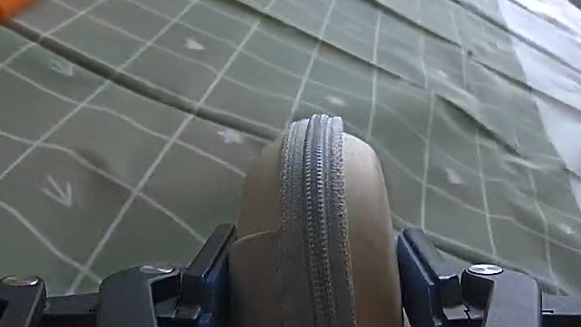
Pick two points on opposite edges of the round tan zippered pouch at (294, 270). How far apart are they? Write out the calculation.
Physical span ≈ 3.1 cm
Endpoints: (232, 280), (396, 256)
Span in the image = √((396 − 232)² + (280 − 256)²) = 166 px
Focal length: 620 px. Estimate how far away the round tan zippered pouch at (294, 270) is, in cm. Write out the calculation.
Distance from the camera = focal length × physical span ÷ span in the image = 620 × 3.1 ÷ 166 = 11.6 cm
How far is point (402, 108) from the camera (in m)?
0.445
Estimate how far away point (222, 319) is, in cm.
10.5
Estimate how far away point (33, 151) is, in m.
0.243
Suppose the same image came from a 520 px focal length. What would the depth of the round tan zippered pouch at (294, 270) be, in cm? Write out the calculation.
Distance from the camera = focal length × physical span ÷ span in the image = 520 × 3.1 ÷ 166 = 9.7 cm
